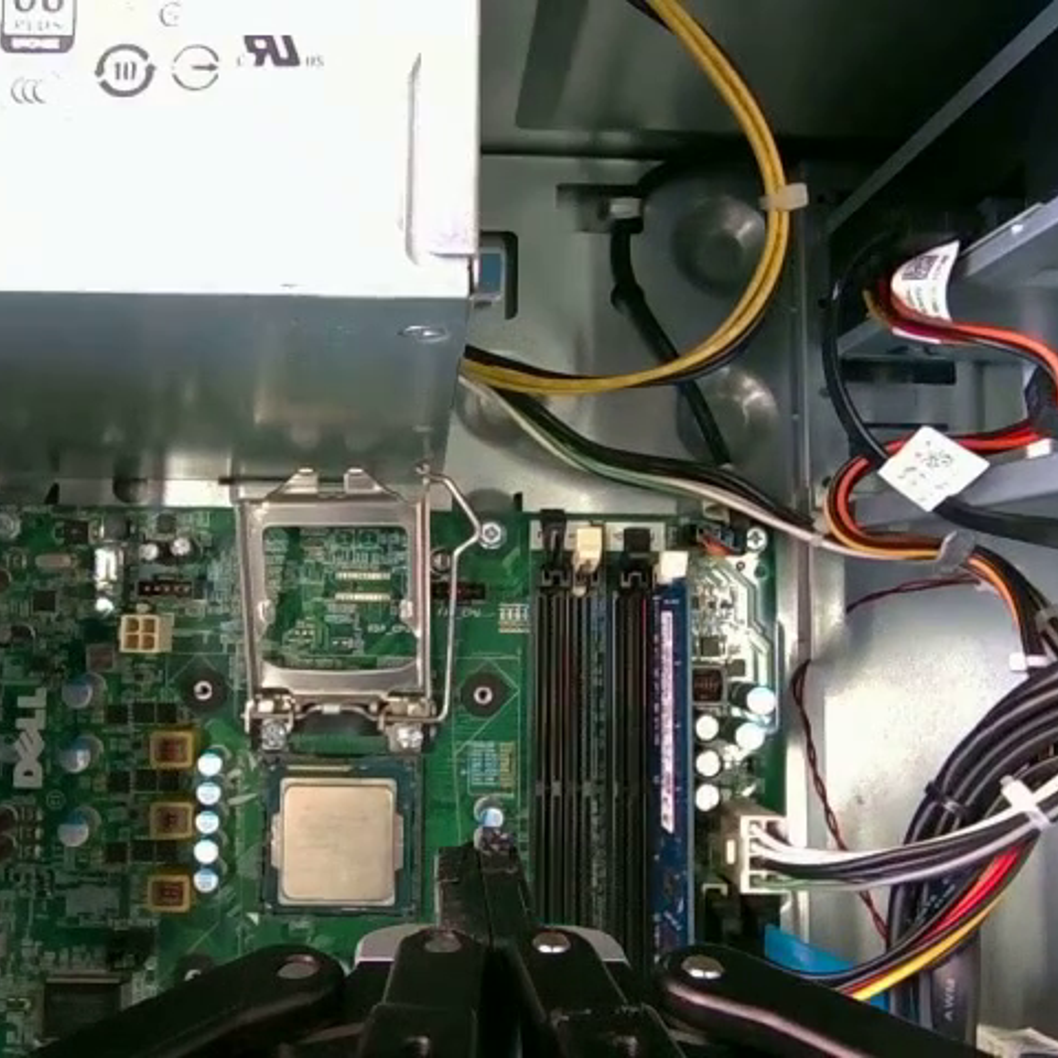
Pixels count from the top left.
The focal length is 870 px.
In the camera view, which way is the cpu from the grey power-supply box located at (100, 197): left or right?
right
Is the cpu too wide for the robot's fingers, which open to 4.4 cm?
no
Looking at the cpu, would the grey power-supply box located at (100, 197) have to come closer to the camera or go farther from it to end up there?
farther
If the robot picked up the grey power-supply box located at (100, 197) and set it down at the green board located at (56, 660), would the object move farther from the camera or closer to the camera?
farther
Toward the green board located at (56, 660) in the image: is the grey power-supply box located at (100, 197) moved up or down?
down
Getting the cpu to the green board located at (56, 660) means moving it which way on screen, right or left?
left
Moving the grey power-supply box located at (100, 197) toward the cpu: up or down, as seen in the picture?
down
